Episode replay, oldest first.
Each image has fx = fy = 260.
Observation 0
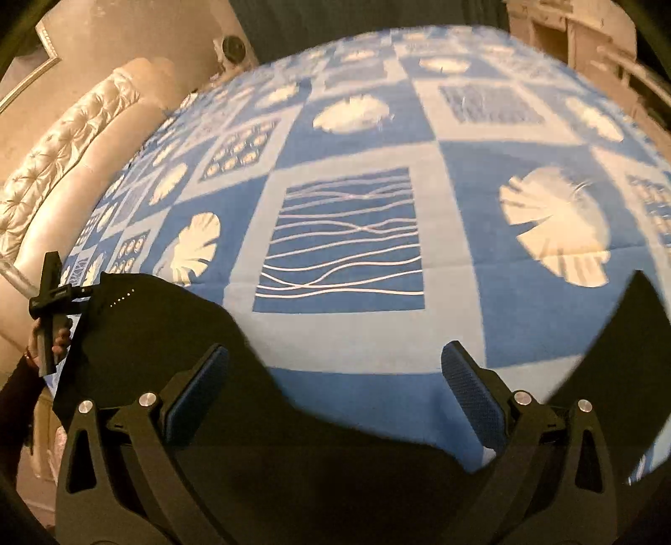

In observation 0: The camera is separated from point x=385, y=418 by 145 mm.
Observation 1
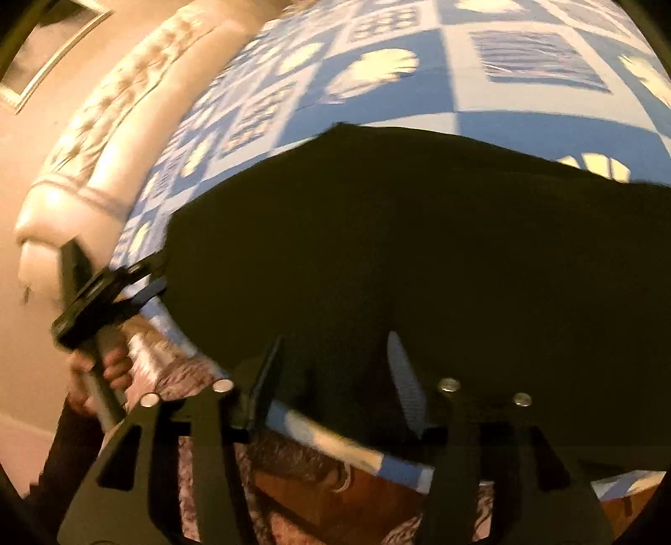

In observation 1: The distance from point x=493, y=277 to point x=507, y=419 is 86 mm.
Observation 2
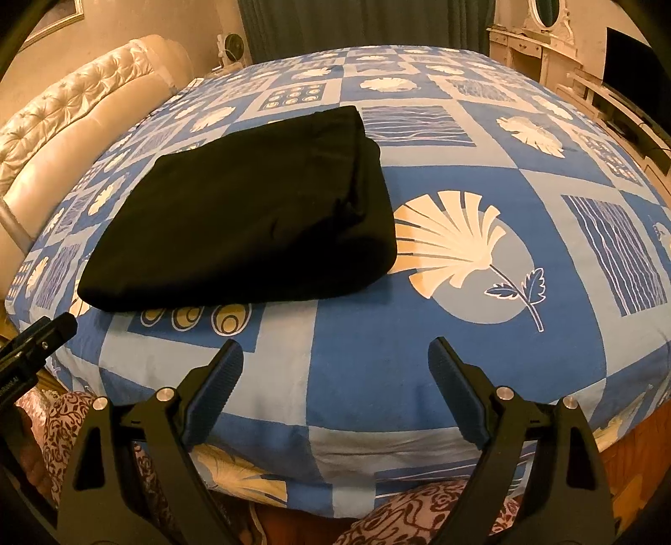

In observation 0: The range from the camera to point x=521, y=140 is 223 mm.
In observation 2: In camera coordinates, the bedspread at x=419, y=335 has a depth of 154 mm.
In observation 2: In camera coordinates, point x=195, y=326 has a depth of 177 mm.
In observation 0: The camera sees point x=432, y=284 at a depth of 181 mm.
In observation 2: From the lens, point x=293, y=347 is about 160 mm away.
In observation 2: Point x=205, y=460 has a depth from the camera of 186 mm.
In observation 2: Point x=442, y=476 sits 129 mm from the camera.
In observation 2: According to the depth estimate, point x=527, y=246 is 178 mm from the camera.
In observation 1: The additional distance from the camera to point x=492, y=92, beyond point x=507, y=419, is 105 mm.
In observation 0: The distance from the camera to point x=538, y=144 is 212 mm.
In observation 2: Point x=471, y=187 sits 226 mm from the camera.
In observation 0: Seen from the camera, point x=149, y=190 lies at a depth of 524 mm.
